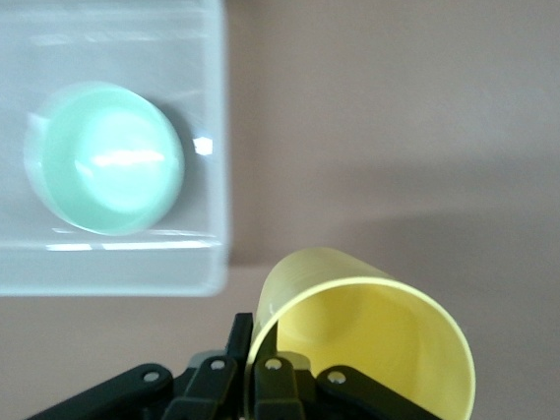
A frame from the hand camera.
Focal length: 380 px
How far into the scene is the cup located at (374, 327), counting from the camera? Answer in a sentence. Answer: Measured from the camera, the cup located at (374, 327) is 192 mm away.
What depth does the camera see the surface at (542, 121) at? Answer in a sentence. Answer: As far as I can tell, the surface at (542, 121) is 344 mm from the camera.
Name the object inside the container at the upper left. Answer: A mint-green cup
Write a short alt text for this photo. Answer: Gripper holding yellow cup near a bin
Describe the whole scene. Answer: A black robotic gripper reaches in from the bottom edge and grasps a yellow cup by its rim. At the upper left, a mint-green cup sits in a translucent whitish plastic bin. Both are over a plain beige-grey surface with soft shadows.
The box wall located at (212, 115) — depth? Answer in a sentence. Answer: The distance between the lens and the box wall located at (212, 115) is 344 mm.
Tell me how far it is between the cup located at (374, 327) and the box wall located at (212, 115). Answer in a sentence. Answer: The straight-line distance between the cup located at (374, 327) and the box wall located at (212, 115) is 237 mm.
